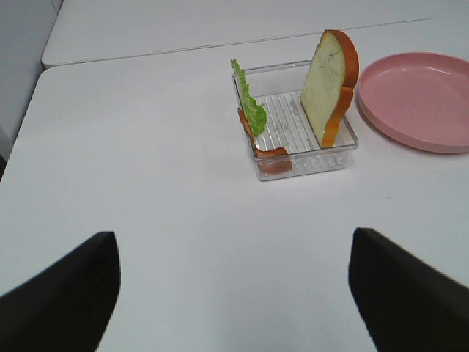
Query: the 3d offset from hand to the bread slice in hand frame
Result: 131 millimeters right; 12 millimeters up; 364 millimeters forward
